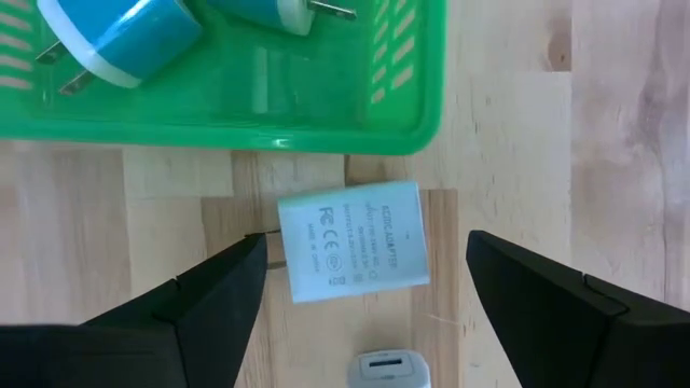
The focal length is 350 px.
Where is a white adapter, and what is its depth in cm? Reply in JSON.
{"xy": [389, 368], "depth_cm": 12.6}
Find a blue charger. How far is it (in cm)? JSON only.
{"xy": [123, 37], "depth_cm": 10.6}
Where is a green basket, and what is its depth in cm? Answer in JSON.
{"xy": [334, 91], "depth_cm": 13.3}
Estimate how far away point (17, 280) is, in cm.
14.1
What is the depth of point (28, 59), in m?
0.128
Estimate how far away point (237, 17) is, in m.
0.130
